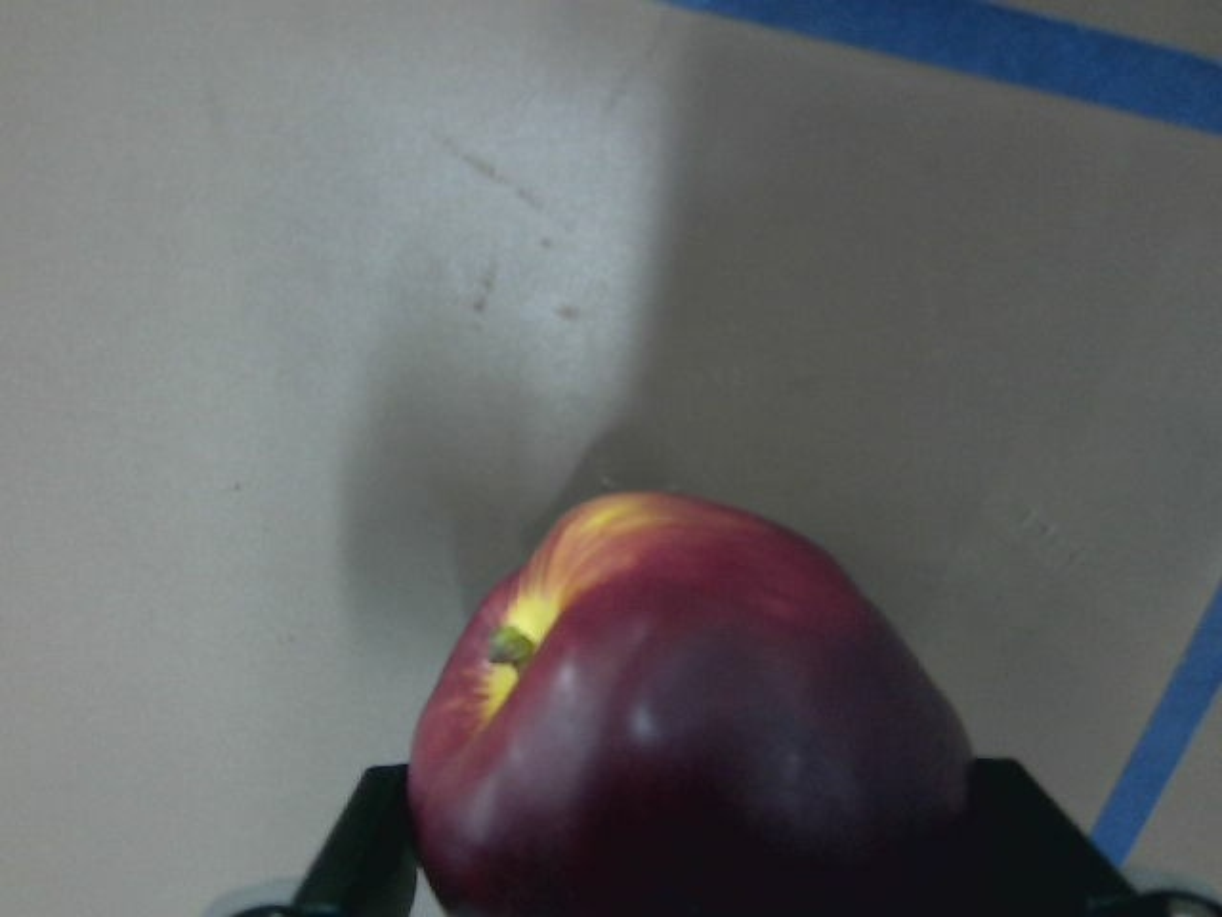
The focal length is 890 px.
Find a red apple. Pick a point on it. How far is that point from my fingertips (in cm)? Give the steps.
Where the fingertips would meet: at (684, 779), depth ≈ 16.0 cm
Red apple: at (676, 721), depth ≈ 12.0 cm
Ahead = object depth - fingertip depth = 12.0 - 16.0 = -4.0 cm
Right of the fingertips ≈ -0.4 cm
Down from the fingertips ≈ -2.2 cm
Total distance = √(ahead² + right² + down²) = √((-4.0)² + (-0.4)² + (-2.2)²) = 4.6 cm
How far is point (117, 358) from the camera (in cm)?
15.2
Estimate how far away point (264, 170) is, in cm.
14.0
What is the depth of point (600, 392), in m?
0.152
